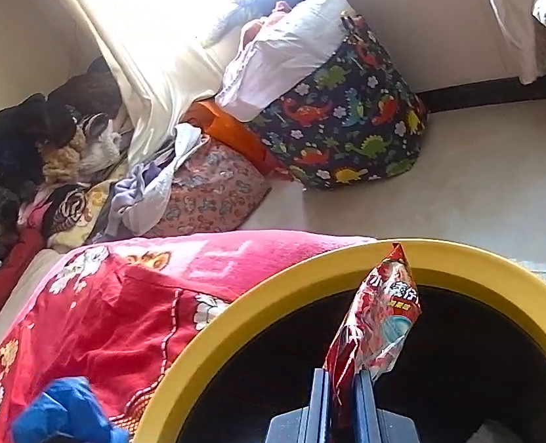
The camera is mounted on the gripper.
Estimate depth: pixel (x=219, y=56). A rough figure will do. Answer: 172 centimetres
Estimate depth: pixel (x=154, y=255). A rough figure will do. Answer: 50 centimetres
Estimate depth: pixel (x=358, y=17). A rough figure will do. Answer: 111 centimetres
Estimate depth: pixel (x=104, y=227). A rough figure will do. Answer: 171 centimetres
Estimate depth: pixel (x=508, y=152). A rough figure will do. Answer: 101 centimetres
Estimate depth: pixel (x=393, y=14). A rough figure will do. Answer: 119 centimetres
